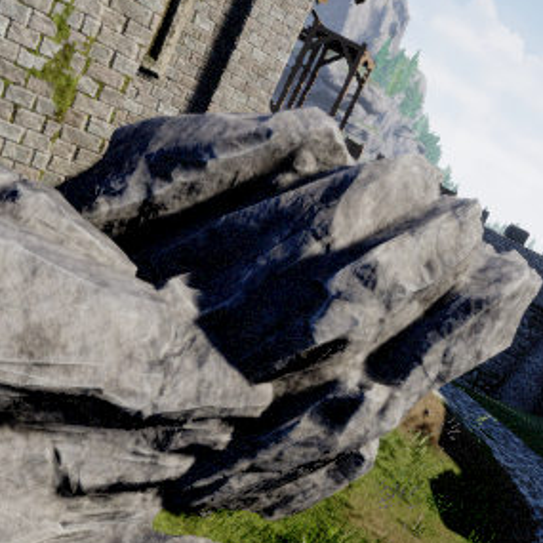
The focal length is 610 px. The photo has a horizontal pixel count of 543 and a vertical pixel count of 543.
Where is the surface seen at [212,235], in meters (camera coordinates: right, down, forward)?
(-0.65, -0.40, 7.37)

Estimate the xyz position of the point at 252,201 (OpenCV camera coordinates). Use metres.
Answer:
(-0.18, -0.83, 7.52)

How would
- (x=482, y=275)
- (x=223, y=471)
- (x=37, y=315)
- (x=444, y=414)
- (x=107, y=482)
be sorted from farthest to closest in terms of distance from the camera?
(x=444, y=414) > (x=482, y=275) > (x=223, y=471) > (x=107, y=482) > (x=37, y=315)

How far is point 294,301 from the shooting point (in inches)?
264

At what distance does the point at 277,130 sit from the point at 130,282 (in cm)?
251

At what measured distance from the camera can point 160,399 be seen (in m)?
5.82

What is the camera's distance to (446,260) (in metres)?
7.05

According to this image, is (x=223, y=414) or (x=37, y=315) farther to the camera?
(x=223, y=414)

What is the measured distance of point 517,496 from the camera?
46.8ft

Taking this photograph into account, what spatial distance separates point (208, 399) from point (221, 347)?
61cm

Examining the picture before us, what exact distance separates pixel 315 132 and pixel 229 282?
2.13 metres

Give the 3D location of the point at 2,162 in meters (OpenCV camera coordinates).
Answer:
(-2.73, -1.10, 6.85)

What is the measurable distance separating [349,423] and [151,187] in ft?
11.7

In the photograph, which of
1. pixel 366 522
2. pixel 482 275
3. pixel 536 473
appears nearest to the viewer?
pixel 482 275

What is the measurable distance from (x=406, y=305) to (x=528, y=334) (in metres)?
29.9

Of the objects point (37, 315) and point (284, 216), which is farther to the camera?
point (284, 216)

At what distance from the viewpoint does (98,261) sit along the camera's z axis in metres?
6.31

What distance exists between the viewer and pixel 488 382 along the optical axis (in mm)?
34370

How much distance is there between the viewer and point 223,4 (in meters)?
10.4

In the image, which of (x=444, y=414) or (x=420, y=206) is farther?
(x=444, y=414)

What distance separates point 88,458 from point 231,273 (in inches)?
96.0

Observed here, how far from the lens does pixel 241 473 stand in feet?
24.3

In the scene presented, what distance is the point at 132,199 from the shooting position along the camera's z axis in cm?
722
